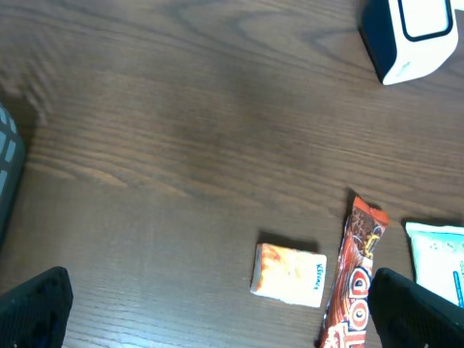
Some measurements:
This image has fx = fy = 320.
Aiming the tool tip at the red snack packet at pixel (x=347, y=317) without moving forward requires 13.7 cm to the right and 20.8 cm down.
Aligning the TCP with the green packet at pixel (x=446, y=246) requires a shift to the right.
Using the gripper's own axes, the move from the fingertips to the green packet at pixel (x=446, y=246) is 26.1 cm to the right, 15.7 cm down and 21.4 cm forward.
